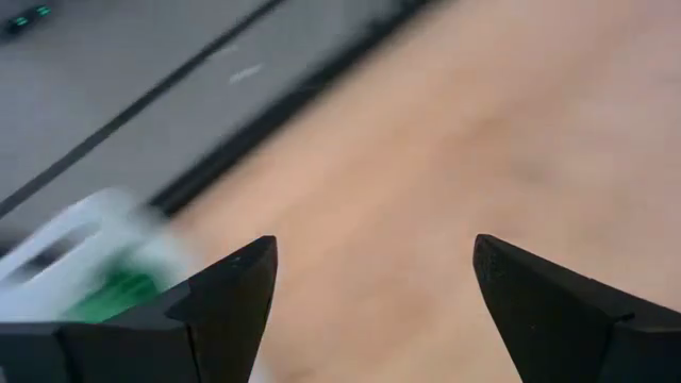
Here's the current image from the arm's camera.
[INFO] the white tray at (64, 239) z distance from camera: 10.3 inches.
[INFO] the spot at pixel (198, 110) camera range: 57.1 inches.
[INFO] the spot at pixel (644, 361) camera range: 2.1 inches.
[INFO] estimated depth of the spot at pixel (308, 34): 59.1 inches.
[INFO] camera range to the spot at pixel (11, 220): 55.5 inches.
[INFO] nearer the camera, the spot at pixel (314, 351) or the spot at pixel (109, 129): The spot at pixel (314, 351).
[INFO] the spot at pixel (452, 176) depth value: 11.4 inches.
